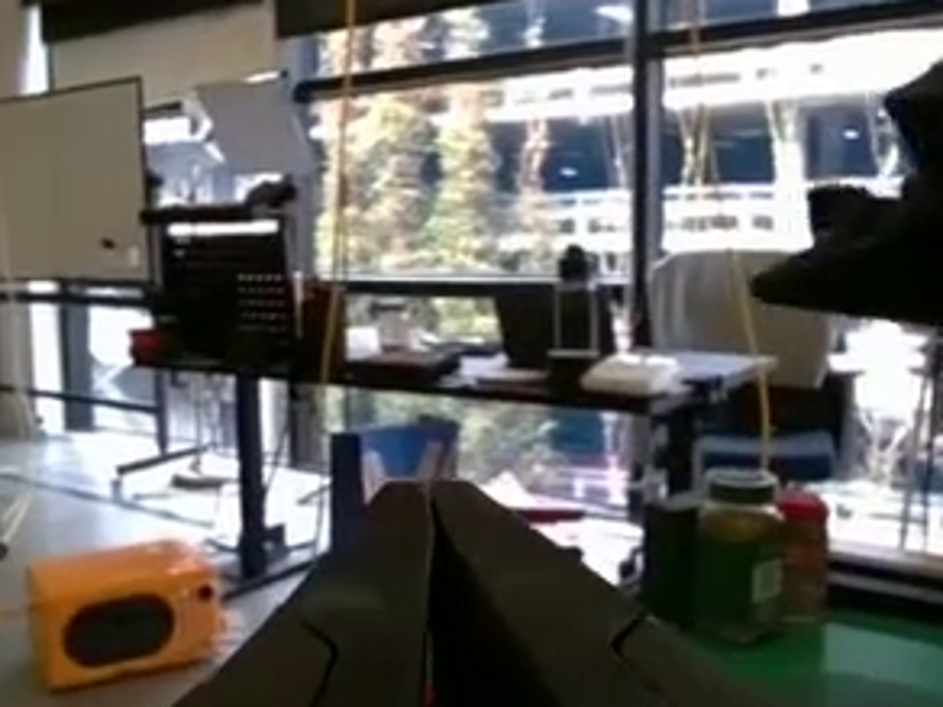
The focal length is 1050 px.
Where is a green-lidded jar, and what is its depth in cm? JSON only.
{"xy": [734, 598], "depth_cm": 68.4}
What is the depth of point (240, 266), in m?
2.556
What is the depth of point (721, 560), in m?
0.688
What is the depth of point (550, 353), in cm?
231.8
